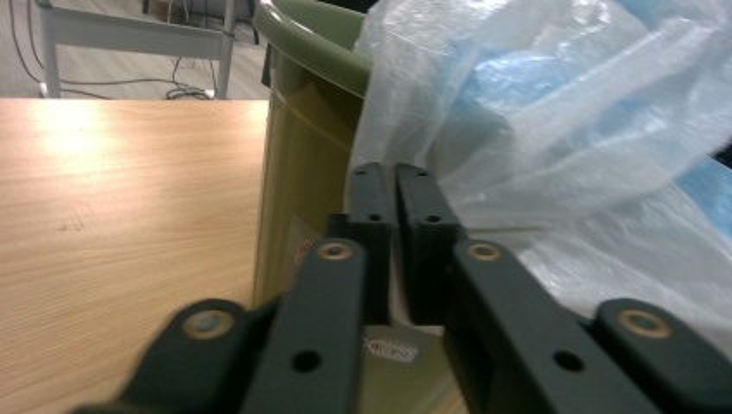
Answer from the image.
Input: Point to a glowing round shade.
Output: no glowing round shade in view
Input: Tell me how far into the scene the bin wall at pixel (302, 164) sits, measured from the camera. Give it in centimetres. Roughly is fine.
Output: 15
